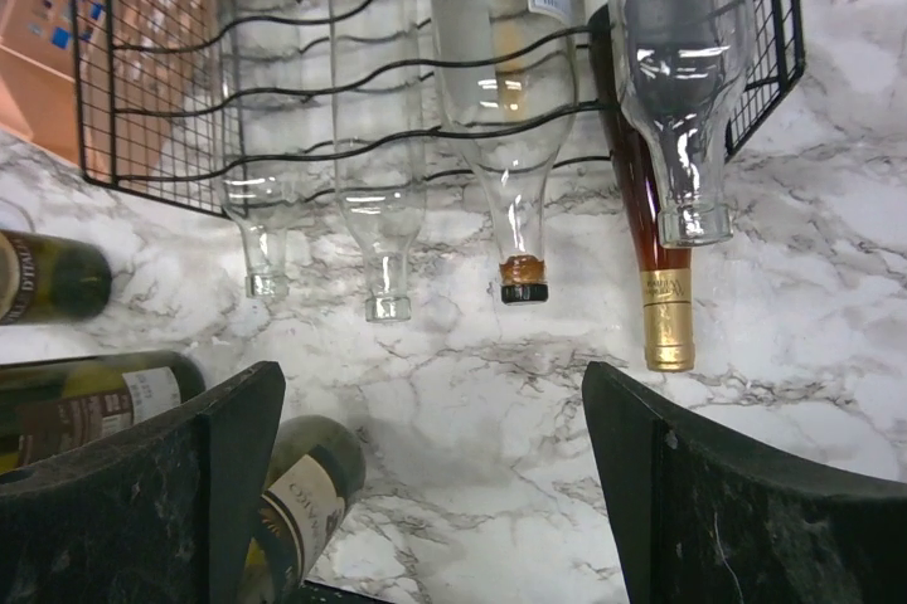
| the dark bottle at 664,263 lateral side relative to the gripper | right |
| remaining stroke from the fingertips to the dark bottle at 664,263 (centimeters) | 15 |
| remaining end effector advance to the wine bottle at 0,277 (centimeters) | 18 |
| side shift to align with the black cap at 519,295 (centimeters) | 4 to the right |
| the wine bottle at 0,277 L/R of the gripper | left |
